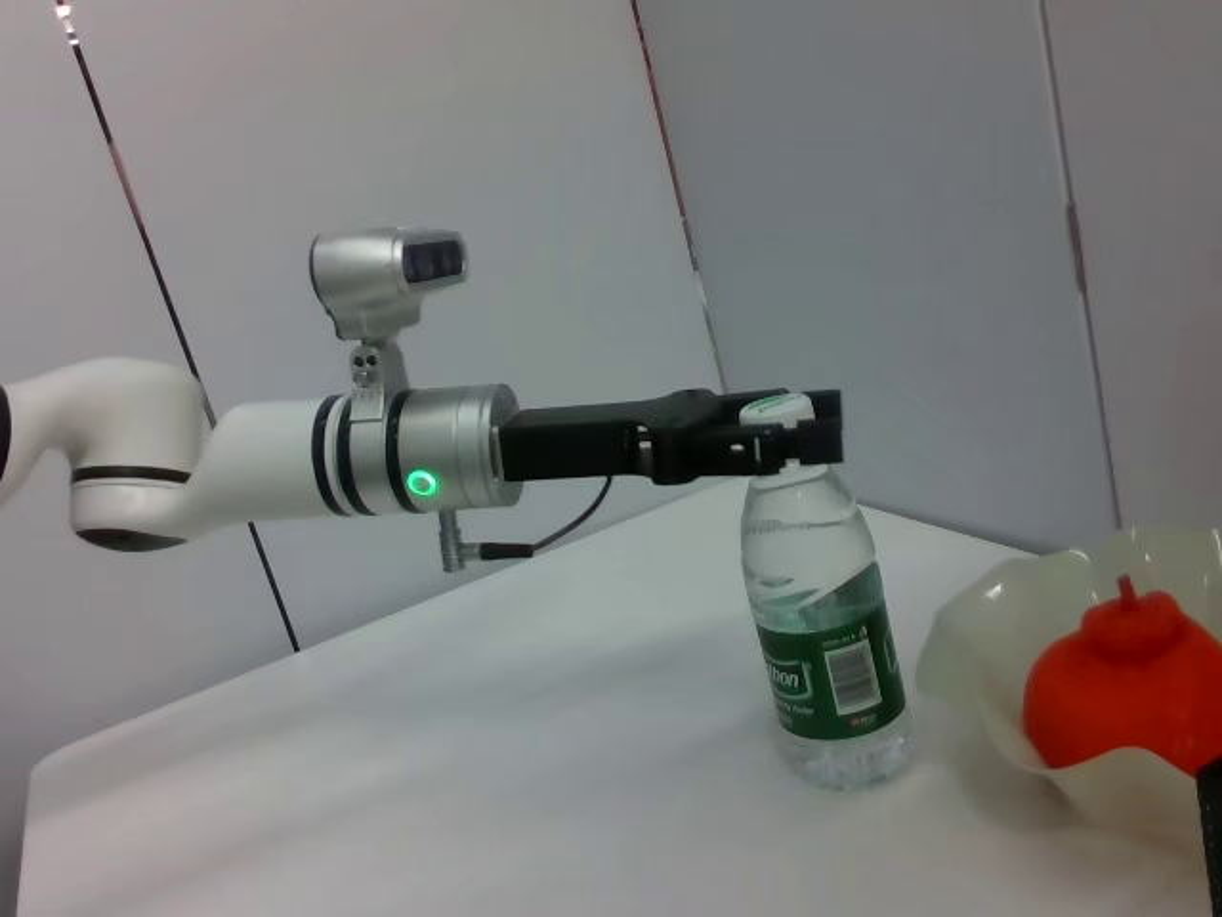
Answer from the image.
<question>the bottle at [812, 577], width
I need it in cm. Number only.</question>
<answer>5.7</answer>
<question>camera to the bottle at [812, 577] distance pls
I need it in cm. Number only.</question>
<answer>50.7</answer>
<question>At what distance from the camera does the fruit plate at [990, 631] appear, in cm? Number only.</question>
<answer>55.1</answer>
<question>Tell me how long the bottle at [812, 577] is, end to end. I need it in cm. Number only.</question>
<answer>15.1</answer>
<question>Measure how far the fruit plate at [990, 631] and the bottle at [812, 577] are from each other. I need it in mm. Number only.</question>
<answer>105</answer>
